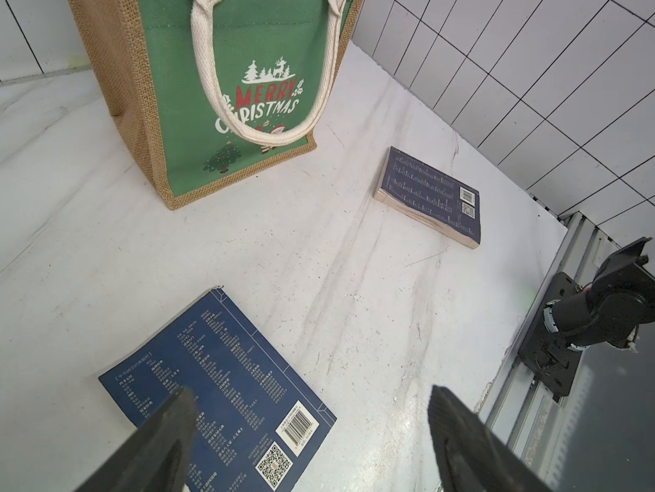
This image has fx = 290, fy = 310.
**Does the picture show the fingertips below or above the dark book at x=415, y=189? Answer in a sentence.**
In the picture, the fingertips are below the dark book at x=415, y=189.

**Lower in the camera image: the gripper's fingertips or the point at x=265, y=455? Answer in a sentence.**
The point at x=265, y=455 is lower in the camera image.

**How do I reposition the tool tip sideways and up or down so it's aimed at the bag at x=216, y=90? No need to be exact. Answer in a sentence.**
Translate 7 cm to the left and 8 cm up.

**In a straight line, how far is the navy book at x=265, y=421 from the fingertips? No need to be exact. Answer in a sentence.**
I estimate 21 cm.

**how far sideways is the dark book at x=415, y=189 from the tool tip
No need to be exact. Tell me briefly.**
Close to 18 cm to the right.

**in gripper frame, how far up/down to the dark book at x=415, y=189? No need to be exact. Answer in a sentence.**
The up/down offset of the dark book at x=415, y=189 from the tool axis, in the end effector's frame, is 6 cm down.

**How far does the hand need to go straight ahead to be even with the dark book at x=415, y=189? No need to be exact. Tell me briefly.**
About 40 cm, forward only.

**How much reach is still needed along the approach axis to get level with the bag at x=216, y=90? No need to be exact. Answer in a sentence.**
It's 19 cm.

